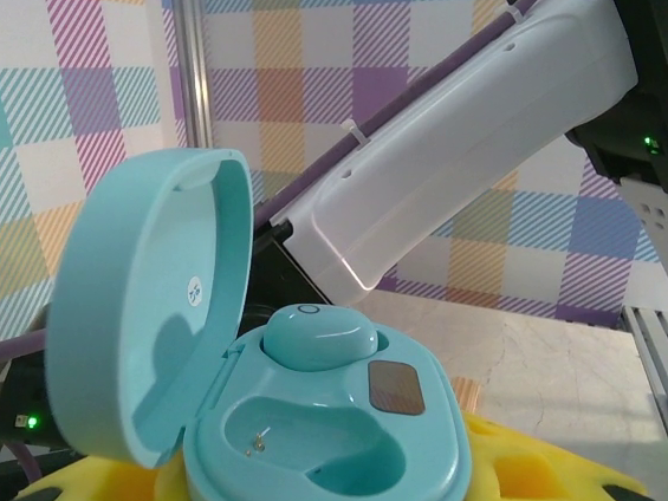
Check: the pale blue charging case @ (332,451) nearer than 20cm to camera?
Yes
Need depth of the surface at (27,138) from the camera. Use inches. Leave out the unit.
22.7
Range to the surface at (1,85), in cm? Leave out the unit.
54.0
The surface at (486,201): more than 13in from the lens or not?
Yes
